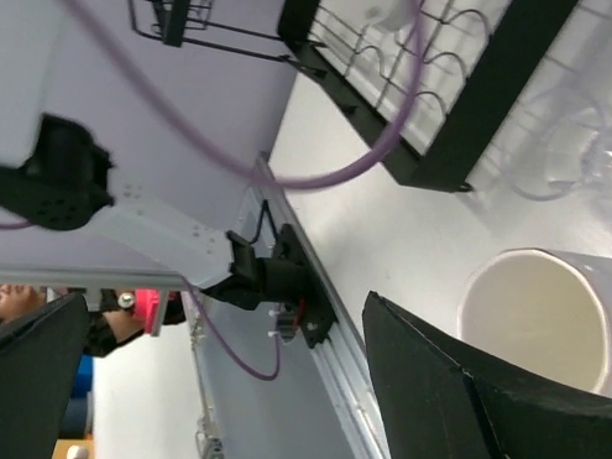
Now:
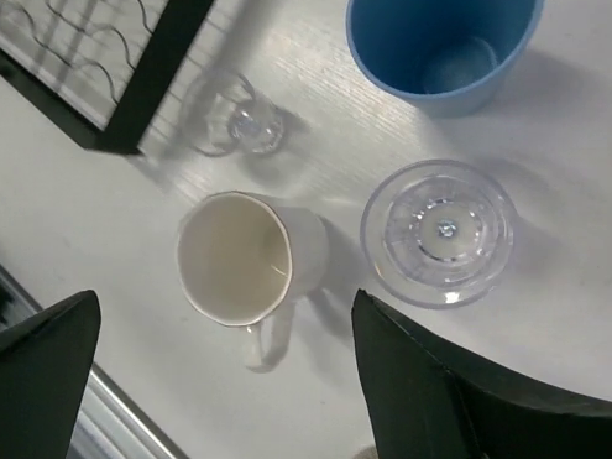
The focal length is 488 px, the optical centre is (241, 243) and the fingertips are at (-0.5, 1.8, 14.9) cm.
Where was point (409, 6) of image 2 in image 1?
out of view
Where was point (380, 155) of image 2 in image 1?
out of view
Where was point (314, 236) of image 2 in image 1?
out of view
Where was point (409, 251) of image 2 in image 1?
out of view
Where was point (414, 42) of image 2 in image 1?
out of view
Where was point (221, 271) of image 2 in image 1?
[518, 343]
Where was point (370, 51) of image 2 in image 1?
out of view
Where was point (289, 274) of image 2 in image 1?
[606, 366]
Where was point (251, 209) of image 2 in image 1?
[562, 273]
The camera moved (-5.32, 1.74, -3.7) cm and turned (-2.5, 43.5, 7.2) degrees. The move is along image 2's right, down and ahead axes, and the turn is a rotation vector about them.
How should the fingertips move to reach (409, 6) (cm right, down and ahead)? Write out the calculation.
Same point in image 1: out of view, so can't triangulate
Depth by eye ≈ 28.2 cm
Right of the camera ≈ 9.9 cm
Down from the camera ≈ -13.9 cm
Offset = (right, down, depth) − fingertips = (9.9, -13.9, 28.2) − (-0.5, 1.8, 14.9) = (10.4, -15.7, 13.3) cm
Is that point where the fingertips would close? no
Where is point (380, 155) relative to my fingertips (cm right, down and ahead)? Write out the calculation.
Same point in image 1: out of view, so can't triangulate
Depth by eye ≈ 36.8 cm
Right of the camera = (x − centre x) × depth ÷ focal length = (380 − 241) × 36.8 ÷ 488 = 10.5 cm
Down from the camera = (y − centre y) × depth ÷ focal length = (155 − 243) × 36.8 ÷ 488 = -6.6 cm
Offset = (right, down, depth) − fingertips = (10.5, -6.6, 36.8) − (-0.5, 1.8, 14.9) = (11.0, -8.4, 21.9) cm
Is that point where the fingertips would close? no
